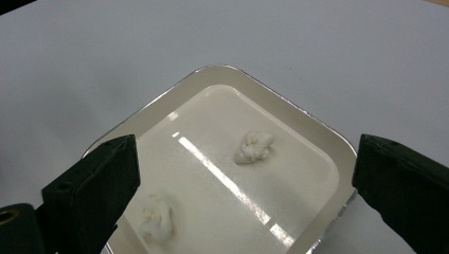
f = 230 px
- the white cotton tuft near (253, 150) - width: 0.8 in.
- depth to the white tray: 5.7 in.
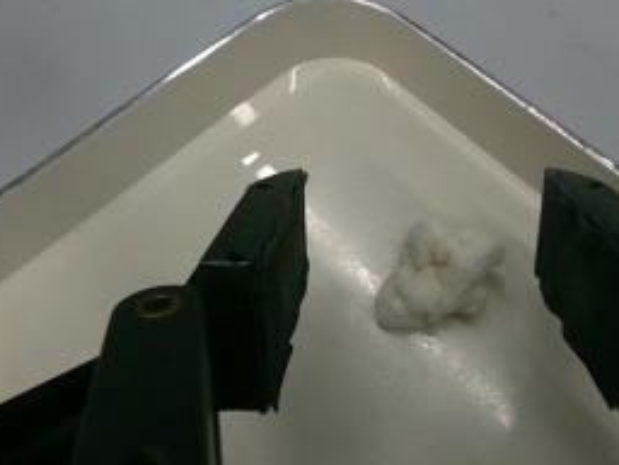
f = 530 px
- depth to the white tray: 6.0 in.
